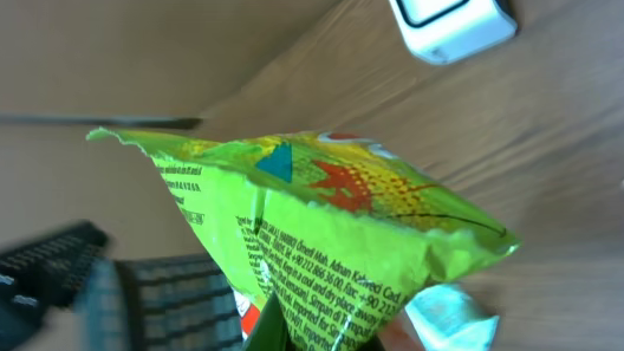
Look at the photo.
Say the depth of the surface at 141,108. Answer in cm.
Around 80 centimetres.
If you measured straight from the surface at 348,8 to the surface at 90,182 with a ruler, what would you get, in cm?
Around 76 centimetres.
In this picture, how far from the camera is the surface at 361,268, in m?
Around 0.06 metres.
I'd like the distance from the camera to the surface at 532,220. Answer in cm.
Around 36 centimetres.
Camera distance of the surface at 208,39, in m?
Around 0.58 metres.
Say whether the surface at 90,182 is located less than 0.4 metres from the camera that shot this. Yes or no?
No.
